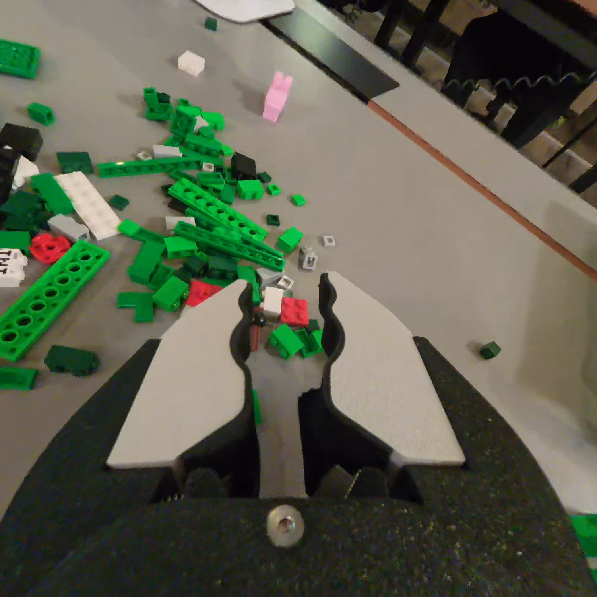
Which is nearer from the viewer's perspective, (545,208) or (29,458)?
(29,458)

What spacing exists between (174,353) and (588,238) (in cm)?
48.5

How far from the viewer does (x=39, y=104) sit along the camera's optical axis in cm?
19.4

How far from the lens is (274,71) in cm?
33.9

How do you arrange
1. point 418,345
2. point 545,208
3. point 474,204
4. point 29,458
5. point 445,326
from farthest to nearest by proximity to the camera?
1. point 545,208
2. point 474,204
3. point 445,326
4. point 29,458
5. point 418,345

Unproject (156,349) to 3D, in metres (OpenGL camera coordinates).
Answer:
(-0.040, -0.014, -0.088)

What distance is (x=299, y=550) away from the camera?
0.046 m

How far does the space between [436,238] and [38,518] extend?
0.293m

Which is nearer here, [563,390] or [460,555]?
[460,555]

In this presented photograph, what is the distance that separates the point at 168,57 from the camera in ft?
0.936

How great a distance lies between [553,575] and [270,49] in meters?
0.452

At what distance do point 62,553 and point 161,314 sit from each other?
0.122 metres

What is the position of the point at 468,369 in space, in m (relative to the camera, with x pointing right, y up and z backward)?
(0.111, -0.047, -0.213)

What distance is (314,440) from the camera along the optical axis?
15.3 cm

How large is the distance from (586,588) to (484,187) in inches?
15.55

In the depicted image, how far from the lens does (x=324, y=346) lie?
112 millimetres

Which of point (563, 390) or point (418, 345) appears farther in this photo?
point (563, 390)

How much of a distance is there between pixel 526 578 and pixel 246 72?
387 mm

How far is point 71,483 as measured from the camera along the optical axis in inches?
2.25

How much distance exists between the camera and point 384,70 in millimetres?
446

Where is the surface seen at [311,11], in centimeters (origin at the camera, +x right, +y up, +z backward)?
(1.9, 41.4, -47.2)

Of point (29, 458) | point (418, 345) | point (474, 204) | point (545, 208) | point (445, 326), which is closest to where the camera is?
point (418, 345)

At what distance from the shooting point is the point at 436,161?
1.166 ft
